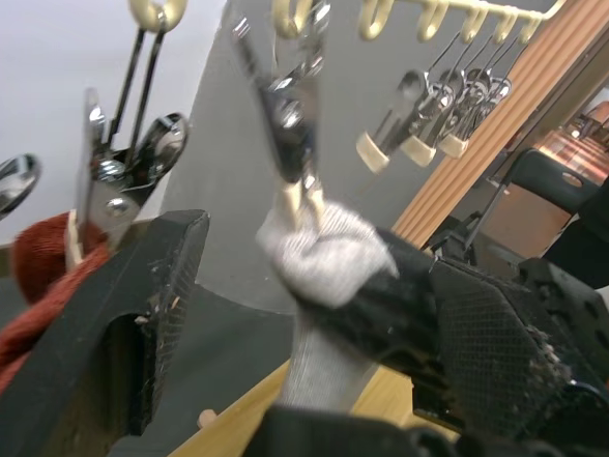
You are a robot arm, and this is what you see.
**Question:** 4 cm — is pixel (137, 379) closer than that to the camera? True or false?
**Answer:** false

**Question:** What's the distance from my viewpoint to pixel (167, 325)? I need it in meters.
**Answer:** ~0.066 m

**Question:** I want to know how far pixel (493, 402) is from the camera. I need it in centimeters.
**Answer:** ~7.1 cm

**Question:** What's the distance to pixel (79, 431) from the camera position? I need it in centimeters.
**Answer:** ~5.2 cm

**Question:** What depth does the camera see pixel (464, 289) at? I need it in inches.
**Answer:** ~3.5 in

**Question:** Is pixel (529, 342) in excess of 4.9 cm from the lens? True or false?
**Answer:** true

